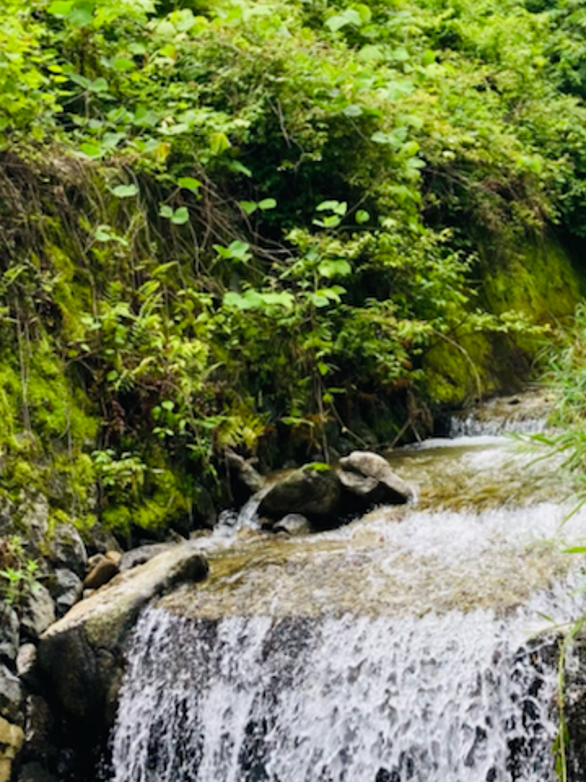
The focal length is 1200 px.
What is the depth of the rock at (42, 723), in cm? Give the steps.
Endpoints: (40, 695), (41, 759)
True size ≈ 26.7 cm
Apparent size = sqrt((41 - 40)^2 + (759 - 695)^2) = 64 px
Depth = focal length * true size / apparent size = 1200 * 26.7 / 64 = 500.6 cm
